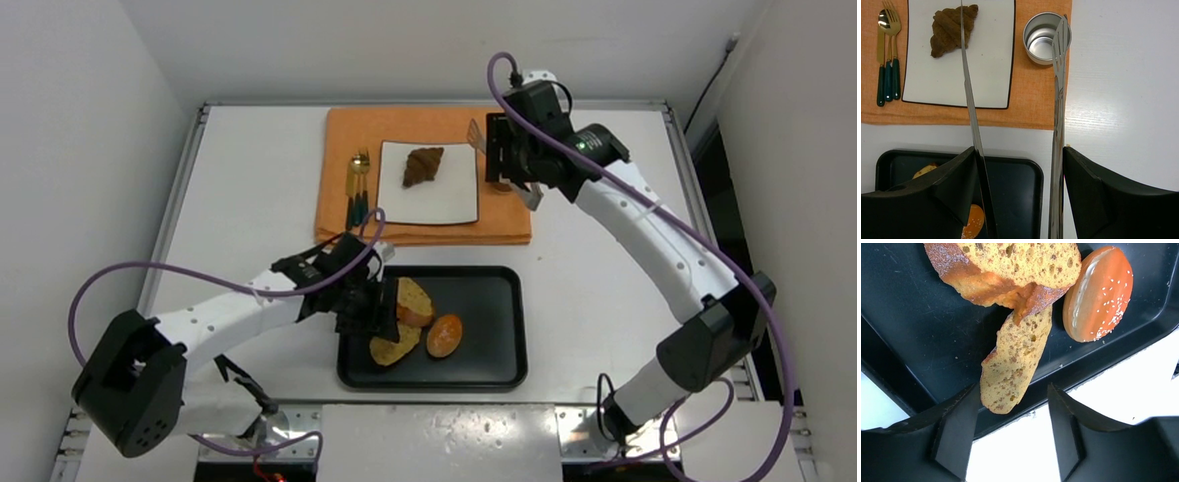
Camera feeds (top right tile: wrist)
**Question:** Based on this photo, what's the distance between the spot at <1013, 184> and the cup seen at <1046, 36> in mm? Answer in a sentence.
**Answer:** The Euclidean distance from the spot at <1013, 184> to the cup seen at <1046, 36> measures 303mm.

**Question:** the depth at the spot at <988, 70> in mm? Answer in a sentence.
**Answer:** Relative to the camera, the spot at <988, 70> sits at a depth of 386mm.

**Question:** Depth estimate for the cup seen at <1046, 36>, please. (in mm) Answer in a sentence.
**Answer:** Along the camera's viewing axis, the cup seen at <1046, 36> is 375mm out.

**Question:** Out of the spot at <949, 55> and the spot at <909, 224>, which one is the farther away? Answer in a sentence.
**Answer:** Seen from the camera, of the spot at <949, 55> and the spot at <909, 224> the further one is the spot at <949, 55>.

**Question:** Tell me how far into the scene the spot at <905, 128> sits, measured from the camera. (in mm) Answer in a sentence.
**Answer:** The z-distance from the camera to the spot at <905, 128> is 413mm.

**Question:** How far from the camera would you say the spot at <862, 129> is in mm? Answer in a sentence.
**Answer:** Seen from the camera, the spot at <862, 129> lies at a depth of 416mm.

